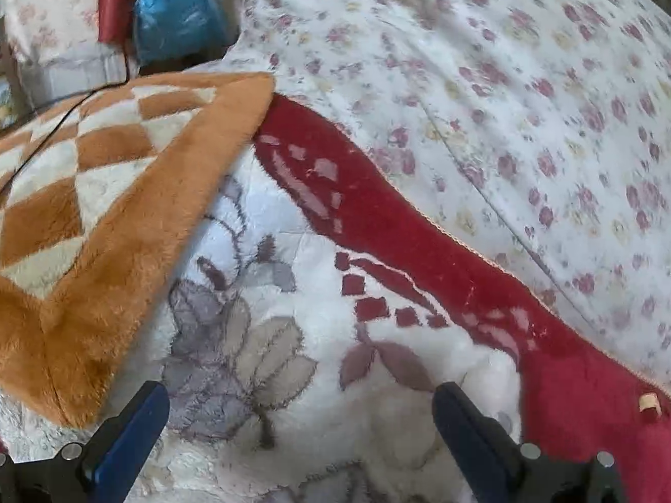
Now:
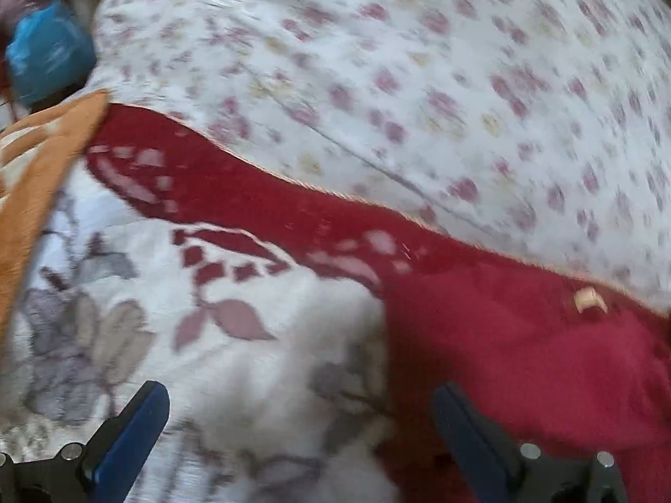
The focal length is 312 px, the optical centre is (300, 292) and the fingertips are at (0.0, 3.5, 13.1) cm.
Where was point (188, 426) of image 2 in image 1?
[356, 467]
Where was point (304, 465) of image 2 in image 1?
out of view
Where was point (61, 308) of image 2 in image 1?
[217, 311]
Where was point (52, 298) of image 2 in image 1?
[208, 296]
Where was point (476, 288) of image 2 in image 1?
[583, 377]
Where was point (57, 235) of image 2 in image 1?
[222, 225]
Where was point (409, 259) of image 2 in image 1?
[536, 338]
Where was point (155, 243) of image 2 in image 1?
[318, 261]
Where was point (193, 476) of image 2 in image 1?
out of view
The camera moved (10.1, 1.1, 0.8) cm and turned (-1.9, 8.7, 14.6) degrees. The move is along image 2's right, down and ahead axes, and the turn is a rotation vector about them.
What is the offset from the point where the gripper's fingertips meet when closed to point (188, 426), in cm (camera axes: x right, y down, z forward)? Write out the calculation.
Match in image 1: (356, 467)
Lens distortion: too large to triangulate
Estimated depth ~ 16.6 cm
Right of the camera ~ -6.7 cm
Down from the camera ~ 8.0 cm
Offset = (right, down, depth) - fingertips = (-6.7, 8.0, 16.6) - (0.0, 3.5, 13.1) = (-6.7, 4.5, 3.5) cm
If I closed now, would that point be between the fingertips? no
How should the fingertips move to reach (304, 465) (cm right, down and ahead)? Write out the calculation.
Match in image 1: out of view, so can't triangulate
Estimated depth ~ 14.4 cm
Right of the camera ~ 0.2 cm
Down from the camera ~ 8.9 cm
Offset = (right, down, depth) - fingertips = (0.2, 8.9, 14.4) - (0.0, 3.5, 13.1) = (0.2, 5.4, 1.3) cm
If I closed now, would that point be between the fingertips? no
